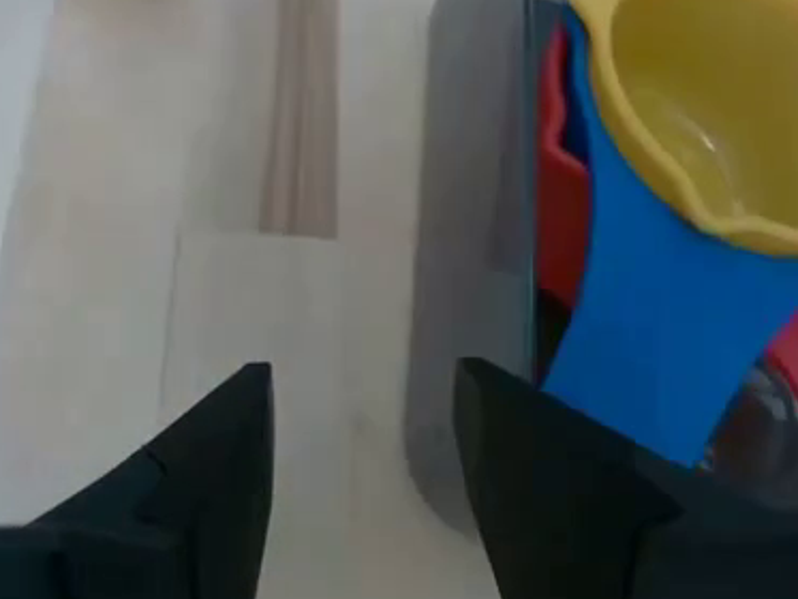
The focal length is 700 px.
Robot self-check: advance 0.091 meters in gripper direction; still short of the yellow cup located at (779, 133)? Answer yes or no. no
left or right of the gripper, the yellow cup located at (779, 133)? Right!
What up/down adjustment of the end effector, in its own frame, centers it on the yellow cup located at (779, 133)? Up by 0.030 meters
